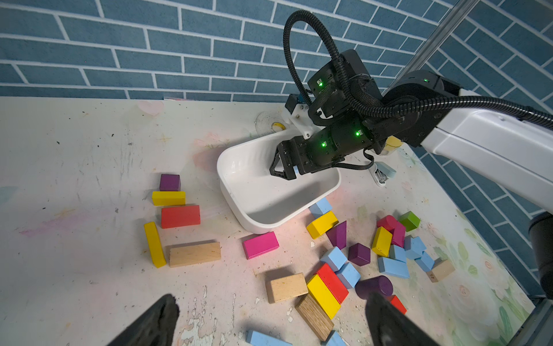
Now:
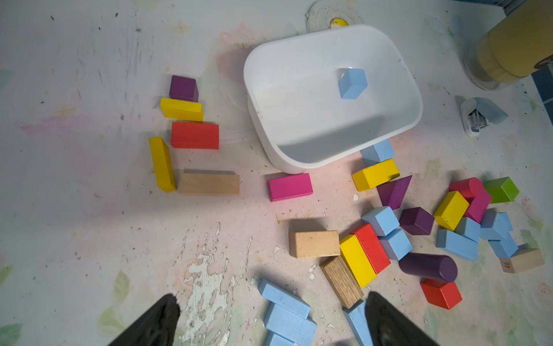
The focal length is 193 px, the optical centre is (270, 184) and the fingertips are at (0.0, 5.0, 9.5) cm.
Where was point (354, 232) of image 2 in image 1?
[317, 272]
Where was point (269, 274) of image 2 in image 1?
[254, 325]
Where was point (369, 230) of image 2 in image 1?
[327, 268]
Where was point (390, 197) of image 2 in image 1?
[337, 239]
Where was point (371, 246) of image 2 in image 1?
[331, 281]
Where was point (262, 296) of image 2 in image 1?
[251, 344]
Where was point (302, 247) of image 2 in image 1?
[277, 292]
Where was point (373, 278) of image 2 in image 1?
[338, 308]
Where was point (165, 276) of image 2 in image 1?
out of view
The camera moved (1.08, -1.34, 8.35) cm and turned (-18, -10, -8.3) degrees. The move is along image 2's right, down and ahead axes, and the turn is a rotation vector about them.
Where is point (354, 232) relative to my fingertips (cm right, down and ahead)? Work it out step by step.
Same point in image 1: (317, 272)
Lens distortion: small, but non-square pixels can throw off triangulation
Depth ≈ 27.4 cm
Right of the camera ≈ 12.0 cm
Down from the camera ≈ 6.3 cm
From the fingertips = (right, down, depth) - fingertips = (12.0, 6.3, 27.4) - (0.0, 5.0, 9.5) = (12.0, 1.3, 17.9) cm
If I closed now, would that point be between the fingertips? no
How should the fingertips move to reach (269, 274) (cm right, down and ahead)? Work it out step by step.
Same point in image 1: (254, 325)
Lens distortion: small, but non-square pixels can throw off triangulation
Depth ≈ 25.3 cm
Right of the camera ≈ -0.1 cm
Down from the camera ≈ 10.9 cm
From the fingertips = (right, down, depth) - fingertips = (-0.1, 10.9, 25.3) - (0.0, 5.0, 9.5) = (-0.1, 5.9, 15.8) cm
If I closed now, would that point be between the fingertips? no
